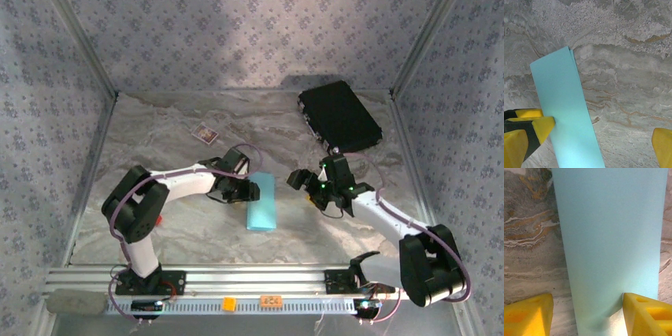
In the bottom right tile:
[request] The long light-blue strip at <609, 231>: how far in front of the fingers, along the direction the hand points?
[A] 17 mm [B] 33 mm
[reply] [A] 17 mm
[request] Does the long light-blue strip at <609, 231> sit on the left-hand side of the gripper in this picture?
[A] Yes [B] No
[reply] [B] No
